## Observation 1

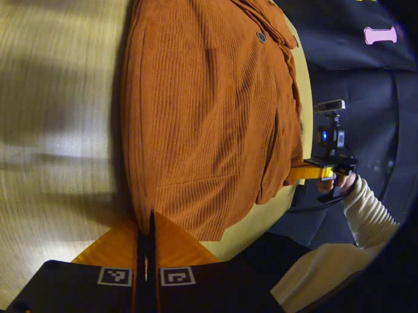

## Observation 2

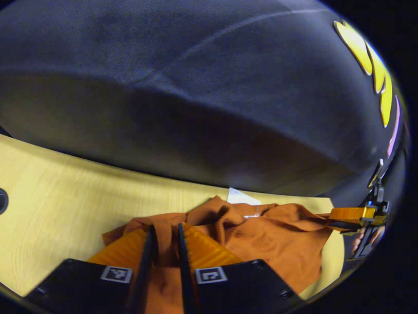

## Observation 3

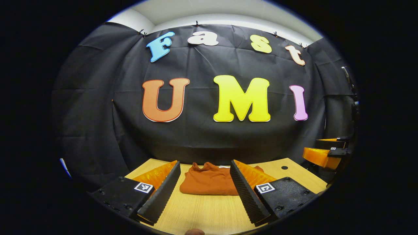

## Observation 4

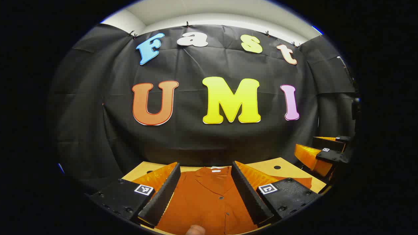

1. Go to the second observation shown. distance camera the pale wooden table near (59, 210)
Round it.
About 0.13m
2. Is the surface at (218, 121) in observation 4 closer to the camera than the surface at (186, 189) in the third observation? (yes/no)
No
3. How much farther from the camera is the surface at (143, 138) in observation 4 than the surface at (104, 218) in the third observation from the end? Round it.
0.42m
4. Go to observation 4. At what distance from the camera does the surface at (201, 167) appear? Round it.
About 0.67m
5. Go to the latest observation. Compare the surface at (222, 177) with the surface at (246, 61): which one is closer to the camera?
The surface at (222, 177)
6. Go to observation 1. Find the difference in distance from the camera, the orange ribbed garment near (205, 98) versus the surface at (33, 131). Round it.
About 0.08m
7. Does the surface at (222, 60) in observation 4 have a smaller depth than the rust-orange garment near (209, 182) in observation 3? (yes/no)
No
